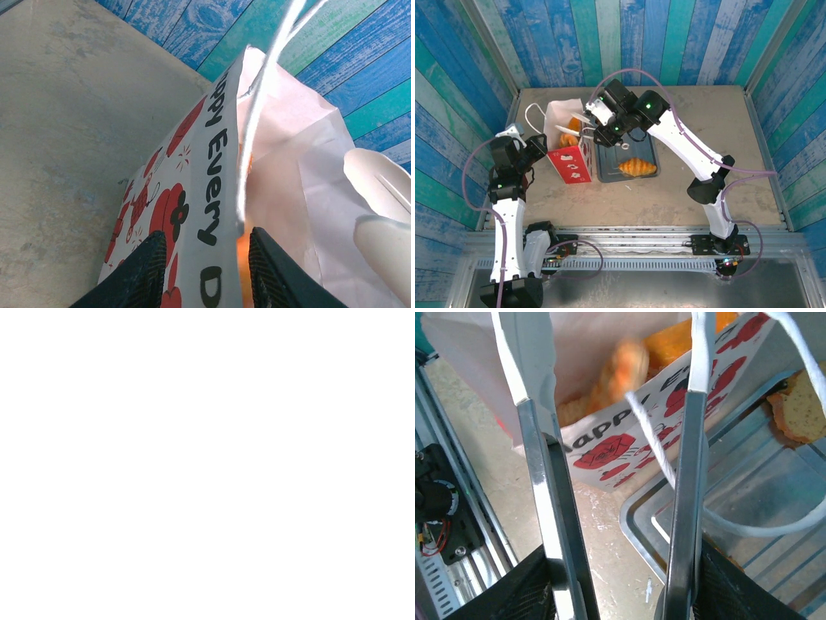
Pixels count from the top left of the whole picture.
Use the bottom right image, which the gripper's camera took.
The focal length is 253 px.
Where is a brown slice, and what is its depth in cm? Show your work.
Location: (800, 408)
Edges: (786, 388), (810, 442)
Apparent size = √((810 - 786)² + (442 - 388)²) = 59 px
True size ≈ 8.1 cm
Distance from the camera = focal length · true size / apparent size = 253 · 8.1 / 59 = 34.7 cm
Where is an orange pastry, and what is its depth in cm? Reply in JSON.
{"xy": [620, 367], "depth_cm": 22.8}
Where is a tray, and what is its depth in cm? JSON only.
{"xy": [749, 497], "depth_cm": 35.5}
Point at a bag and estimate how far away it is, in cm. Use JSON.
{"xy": [627, 441], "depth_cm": 20.0}
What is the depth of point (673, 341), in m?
0.25
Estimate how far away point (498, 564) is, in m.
0.39
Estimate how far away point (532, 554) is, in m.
0.08
